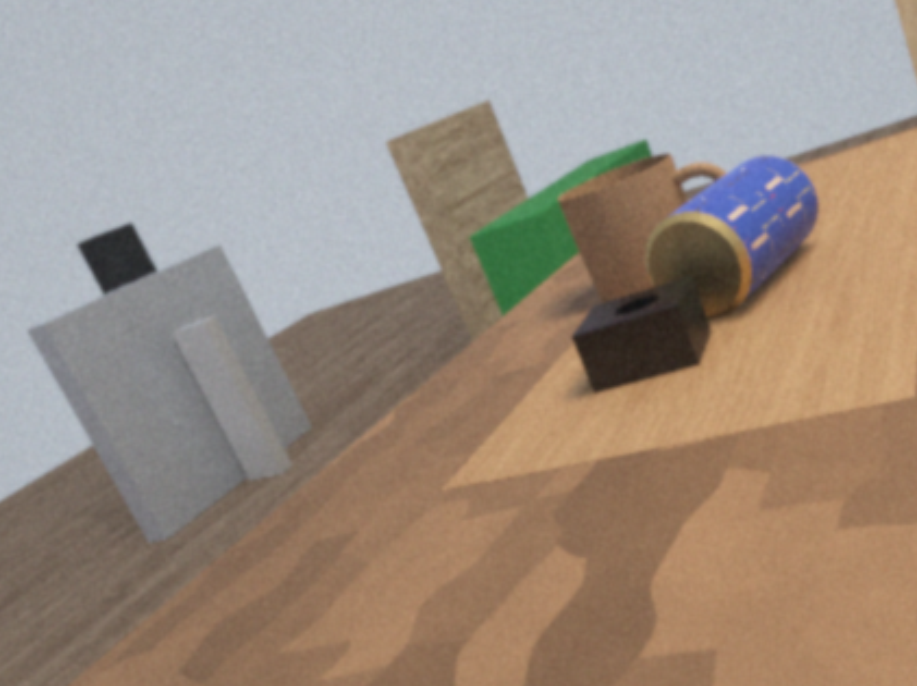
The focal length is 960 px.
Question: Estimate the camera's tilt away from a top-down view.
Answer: 78°

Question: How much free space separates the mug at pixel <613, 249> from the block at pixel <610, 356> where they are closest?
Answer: 12cm

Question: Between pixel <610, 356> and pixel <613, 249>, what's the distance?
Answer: 18cm

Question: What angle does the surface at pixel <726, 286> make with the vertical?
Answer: 1°

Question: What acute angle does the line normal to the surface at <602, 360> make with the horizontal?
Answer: 0°

